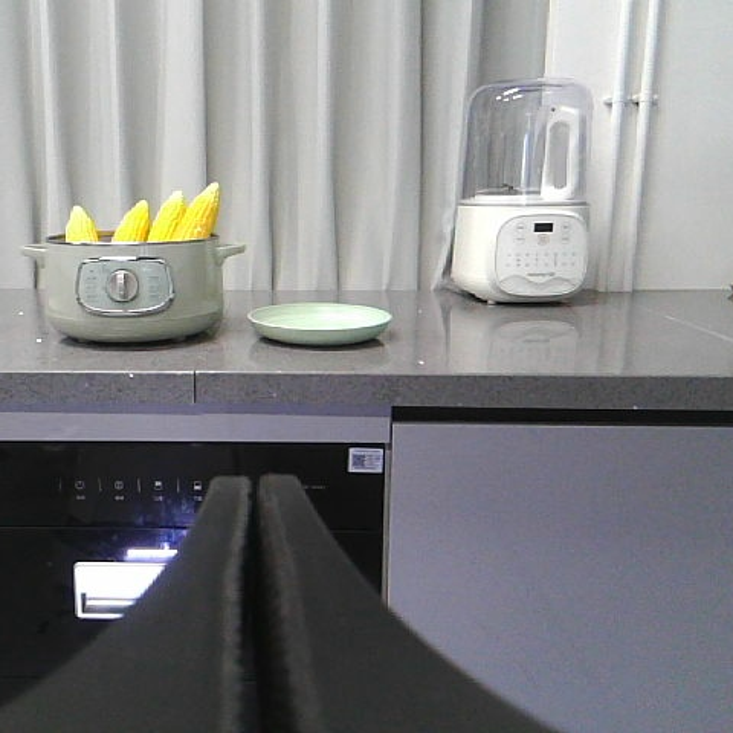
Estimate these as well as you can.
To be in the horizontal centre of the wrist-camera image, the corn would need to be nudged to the right.
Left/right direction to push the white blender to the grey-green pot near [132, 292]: left.
